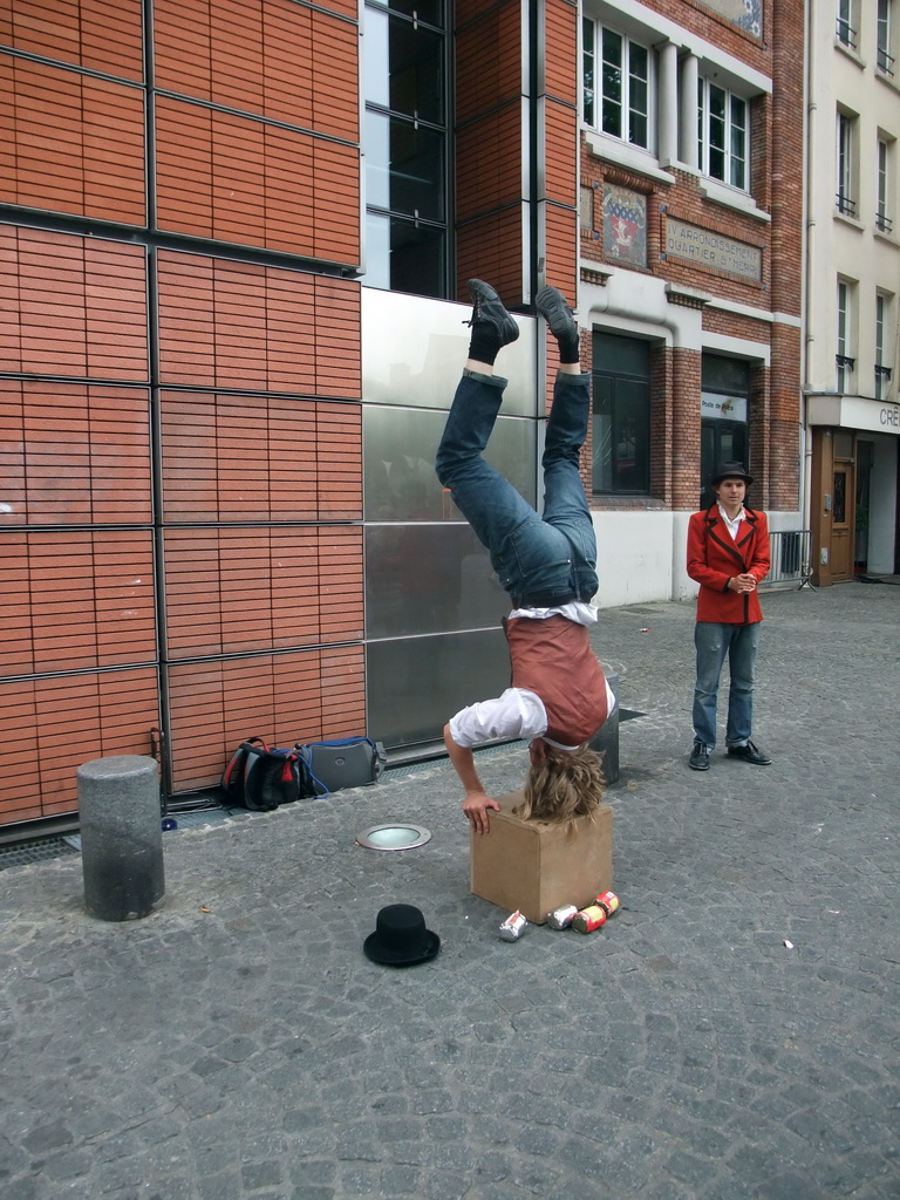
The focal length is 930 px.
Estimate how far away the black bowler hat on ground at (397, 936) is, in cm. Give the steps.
Endpoints: (363, 942), (440, 941)
Physical size ≈ 31.0 cm
Apparent size = √((440 − 363)² + (942 − 941)²) = 77 px
Depth = focal length × physical size ÷ apparent size = 930 × 31.0 ÷ 77 = 374.4 cm
